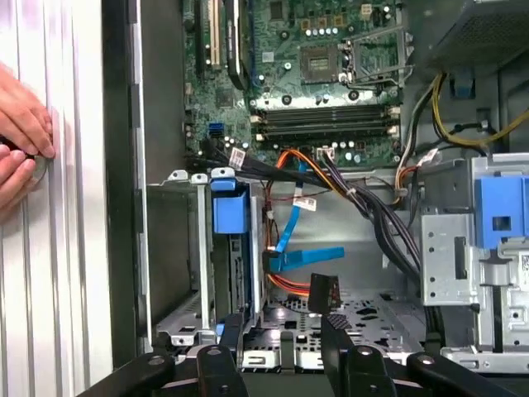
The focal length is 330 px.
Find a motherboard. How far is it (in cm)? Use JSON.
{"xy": [306, 76], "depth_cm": 37.3}
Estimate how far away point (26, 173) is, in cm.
40.0
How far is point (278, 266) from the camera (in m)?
0.30
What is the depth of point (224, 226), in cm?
24.1
